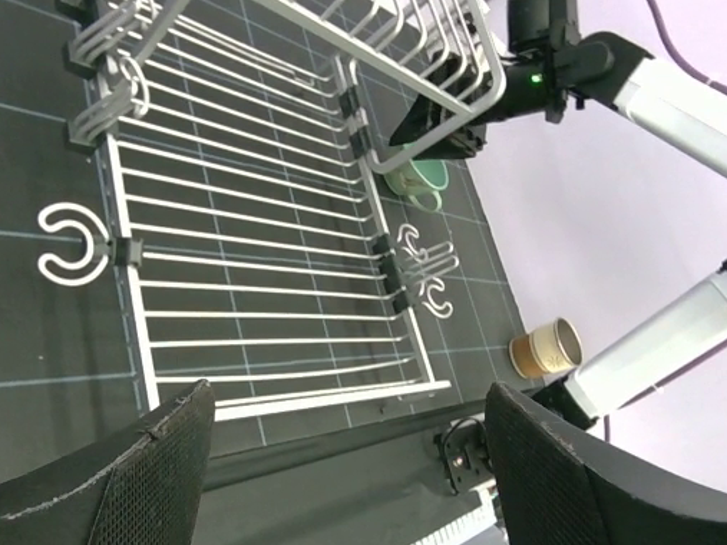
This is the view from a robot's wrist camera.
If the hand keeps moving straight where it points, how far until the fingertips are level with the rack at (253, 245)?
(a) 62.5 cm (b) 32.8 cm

b

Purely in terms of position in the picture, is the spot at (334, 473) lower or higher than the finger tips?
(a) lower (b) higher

a

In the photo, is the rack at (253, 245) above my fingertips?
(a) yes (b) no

a

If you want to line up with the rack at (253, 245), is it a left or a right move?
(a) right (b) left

b

